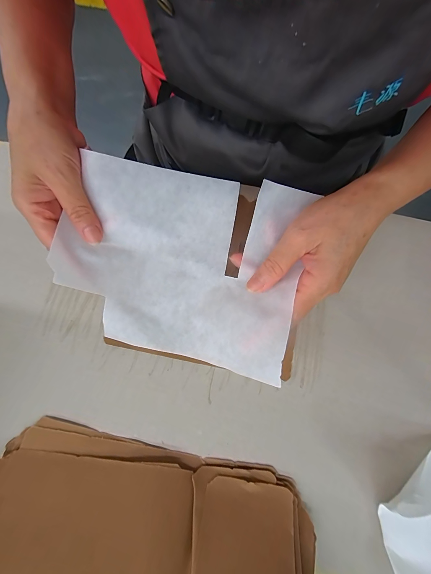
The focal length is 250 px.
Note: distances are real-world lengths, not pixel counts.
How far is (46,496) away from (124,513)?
6.6cm

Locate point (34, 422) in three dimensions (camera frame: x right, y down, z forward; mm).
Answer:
(-172, 128, 242)

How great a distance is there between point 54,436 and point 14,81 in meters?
0.308

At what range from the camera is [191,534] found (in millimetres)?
201

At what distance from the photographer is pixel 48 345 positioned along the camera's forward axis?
0.853 feet

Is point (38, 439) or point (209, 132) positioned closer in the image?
point (38, 439)

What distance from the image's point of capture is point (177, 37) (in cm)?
19.3

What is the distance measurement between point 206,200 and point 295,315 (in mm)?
137

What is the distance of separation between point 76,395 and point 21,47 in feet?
1.012

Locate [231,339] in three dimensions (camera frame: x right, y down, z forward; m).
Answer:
(0.014, 0.046, 0.225)

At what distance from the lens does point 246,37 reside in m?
0.170

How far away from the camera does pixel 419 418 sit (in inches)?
9.76

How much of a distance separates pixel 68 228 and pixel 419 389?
37.5 centimetres

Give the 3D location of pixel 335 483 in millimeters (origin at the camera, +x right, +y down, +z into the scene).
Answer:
(110, 180, 233)

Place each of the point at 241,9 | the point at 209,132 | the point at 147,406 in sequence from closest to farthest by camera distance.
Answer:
the point at 241,9
the point at 147,406
the point at 209,132

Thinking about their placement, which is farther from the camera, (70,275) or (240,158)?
(240,158)

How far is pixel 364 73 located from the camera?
18.4cm

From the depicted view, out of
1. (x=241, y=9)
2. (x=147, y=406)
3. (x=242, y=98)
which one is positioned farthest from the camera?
(x=147, y=406)

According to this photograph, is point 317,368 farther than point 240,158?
No

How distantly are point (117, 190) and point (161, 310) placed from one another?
0.119 metres

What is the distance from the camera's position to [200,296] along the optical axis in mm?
252

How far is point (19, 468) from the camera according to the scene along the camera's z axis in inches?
8.67

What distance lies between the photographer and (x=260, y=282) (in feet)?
0.720
